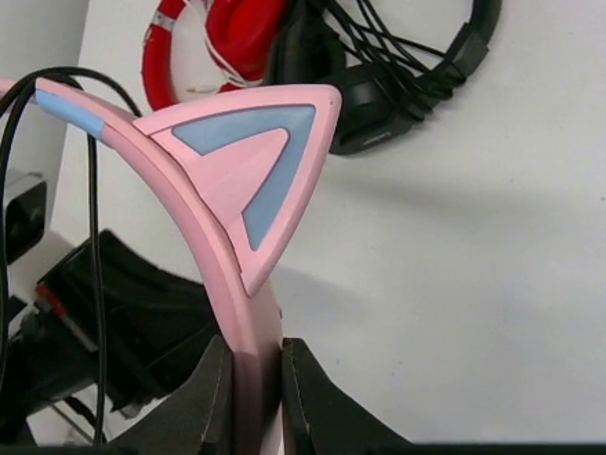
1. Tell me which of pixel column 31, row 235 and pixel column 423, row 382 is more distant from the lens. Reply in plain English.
Between pixel column 31, row 235 and pixel column 423, row 382, the more distant from the lens is pixel column 423, row 382.
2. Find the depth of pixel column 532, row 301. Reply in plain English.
From the viewpoint of this photo, pixel column 532, row 301 is 36.8 centimeters away.
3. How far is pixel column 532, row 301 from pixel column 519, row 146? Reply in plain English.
The real-world distance between pixel column 532, row 301 and pixel column 519, row 146 is approximately 10.5 centimeters.
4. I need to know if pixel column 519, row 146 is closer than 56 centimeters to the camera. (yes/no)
Yes
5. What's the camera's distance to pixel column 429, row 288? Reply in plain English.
From where the picture was taken, pixel column 429, row 288 is about 40.9 centimeters away.
